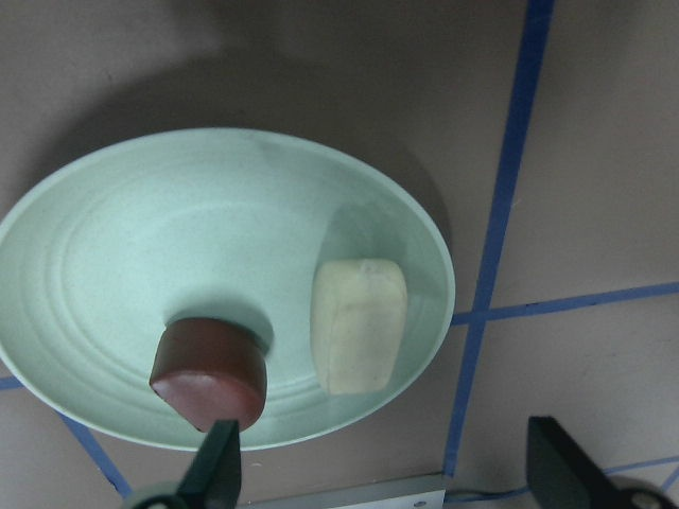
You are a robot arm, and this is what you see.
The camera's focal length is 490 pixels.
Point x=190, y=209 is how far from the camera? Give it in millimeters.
200 millimeters

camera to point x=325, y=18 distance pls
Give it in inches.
6.4 inches

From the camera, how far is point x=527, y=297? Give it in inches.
10.7 inches

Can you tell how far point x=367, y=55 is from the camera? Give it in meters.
0.174 meters

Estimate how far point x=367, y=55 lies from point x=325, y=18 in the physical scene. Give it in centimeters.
2.0 centimeters

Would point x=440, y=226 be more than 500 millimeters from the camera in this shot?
Nope

